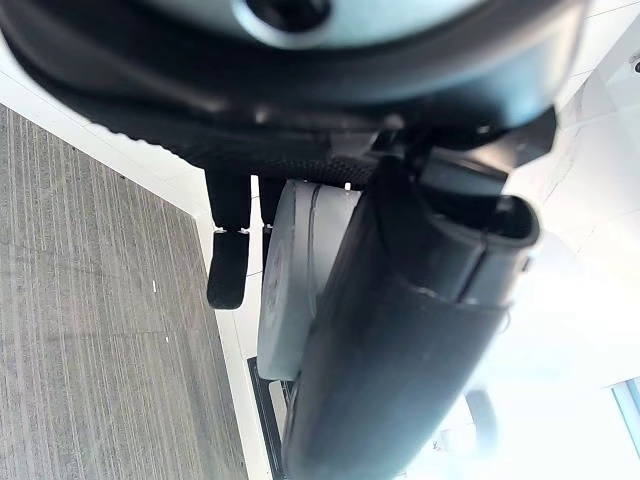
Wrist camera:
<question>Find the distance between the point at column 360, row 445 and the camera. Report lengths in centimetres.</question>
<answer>about 6.8 centimetres</answer>
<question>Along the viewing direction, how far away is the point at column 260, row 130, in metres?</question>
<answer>about 0.052 metres</answer>
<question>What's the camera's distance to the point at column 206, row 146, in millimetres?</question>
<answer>about 61 millimetres</answer>
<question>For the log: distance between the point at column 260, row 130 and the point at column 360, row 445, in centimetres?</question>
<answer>about 6.9 centimetres</answer>
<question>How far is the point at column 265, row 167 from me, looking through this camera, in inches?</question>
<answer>about 3.8 inches</answer>
